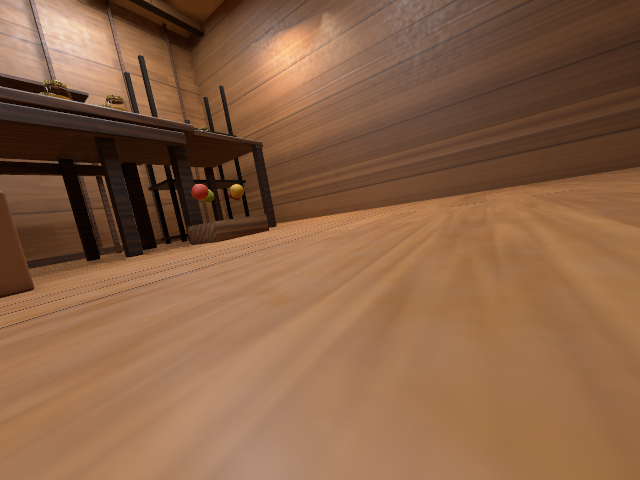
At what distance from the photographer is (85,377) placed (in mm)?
153

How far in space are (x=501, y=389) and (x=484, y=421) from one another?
0.018 m

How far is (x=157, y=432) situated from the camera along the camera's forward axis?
0.099 metres

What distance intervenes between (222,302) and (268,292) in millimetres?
48

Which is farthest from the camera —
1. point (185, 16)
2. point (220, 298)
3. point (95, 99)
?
point (185, 16)

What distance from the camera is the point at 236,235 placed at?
1.523 m

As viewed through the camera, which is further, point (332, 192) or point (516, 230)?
point (332, 192)

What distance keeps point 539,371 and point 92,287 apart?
2.318ft

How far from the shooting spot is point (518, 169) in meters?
2.130

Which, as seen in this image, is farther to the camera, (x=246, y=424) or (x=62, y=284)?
(x=62, y=284)

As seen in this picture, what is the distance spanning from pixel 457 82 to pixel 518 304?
9.213 feet

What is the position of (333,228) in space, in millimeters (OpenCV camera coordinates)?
(54, -46, 973)

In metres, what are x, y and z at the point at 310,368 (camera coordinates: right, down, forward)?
(-0.005, 0.065, 0.123)

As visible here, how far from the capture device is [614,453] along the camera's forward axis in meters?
0.066

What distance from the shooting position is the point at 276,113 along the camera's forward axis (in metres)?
3.412

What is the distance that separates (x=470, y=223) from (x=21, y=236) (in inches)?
152.57

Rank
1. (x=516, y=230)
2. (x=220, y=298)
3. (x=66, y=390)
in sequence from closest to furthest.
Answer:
(x=66, y=390)
(x=220, y=298)
(x=516, y=230)

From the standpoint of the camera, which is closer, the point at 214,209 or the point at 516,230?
the point at 516,230

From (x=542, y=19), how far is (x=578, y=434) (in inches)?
118.43

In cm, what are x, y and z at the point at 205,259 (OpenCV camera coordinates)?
(-31.3, 5.3, 67.0)

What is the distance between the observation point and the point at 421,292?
0.194m

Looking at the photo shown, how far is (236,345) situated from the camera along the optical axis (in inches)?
6.30

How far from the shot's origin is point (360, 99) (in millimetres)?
2751
